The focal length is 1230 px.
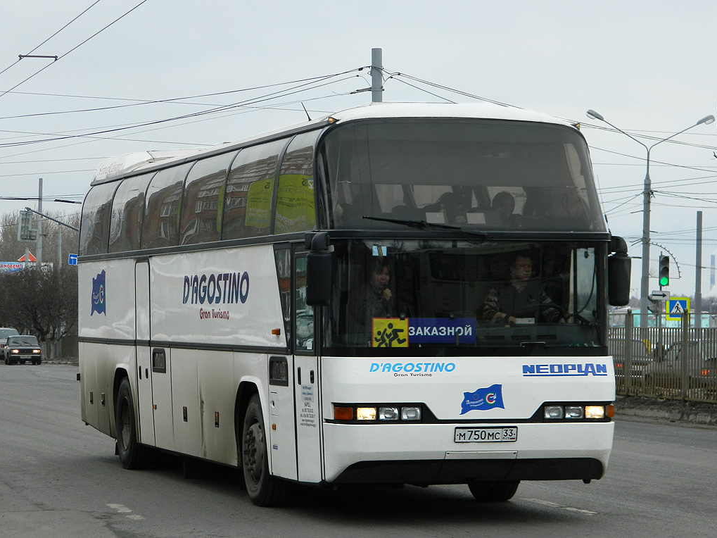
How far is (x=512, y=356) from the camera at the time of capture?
366 inches

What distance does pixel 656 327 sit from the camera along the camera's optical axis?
943 inches

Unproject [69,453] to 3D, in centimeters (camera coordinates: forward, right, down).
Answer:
(1590, -375, 240)

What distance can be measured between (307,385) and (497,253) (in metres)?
1.79

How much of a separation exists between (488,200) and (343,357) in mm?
1684

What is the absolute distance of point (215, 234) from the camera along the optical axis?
11.7 metres

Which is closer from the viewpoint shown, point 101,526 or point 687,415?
point 101,526

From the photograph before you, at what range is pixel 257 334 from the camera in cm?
1062

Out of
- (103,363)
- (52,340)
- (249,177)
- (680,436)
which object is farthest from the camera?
(52,340)

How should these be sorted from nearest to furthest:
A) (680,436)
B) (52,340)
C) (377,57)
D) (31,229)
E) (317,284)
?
(317,284)
(680,436)
(377,57)
(31,229)
(52,340)

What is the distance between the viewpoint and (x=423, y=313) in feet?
30.2

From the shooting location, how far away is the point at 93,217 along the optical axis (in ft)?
52.8

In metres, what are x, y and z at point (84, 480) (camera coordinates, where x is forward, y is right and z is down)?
(12.83, -2.87, 2.21)

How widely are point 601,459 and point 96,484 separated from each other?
5.54 m

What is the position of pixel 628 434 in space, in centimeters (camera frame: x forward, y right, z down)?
(1928, 425, 261)

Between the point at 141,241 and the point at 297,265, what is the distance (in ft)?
15.2

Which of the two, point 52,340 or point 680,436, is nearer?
point 680,436

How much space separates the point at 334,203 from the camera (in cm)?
935

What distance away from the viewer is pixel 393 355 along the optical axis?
9.10 m

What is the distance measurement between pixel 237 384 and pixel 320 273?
2426 millimetres

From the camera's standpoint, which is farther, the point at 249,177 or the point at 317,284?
the point at 249,177

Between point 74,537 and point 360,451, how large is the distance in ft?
7.14

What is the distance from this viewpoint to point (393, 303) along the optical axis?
920 centimetres
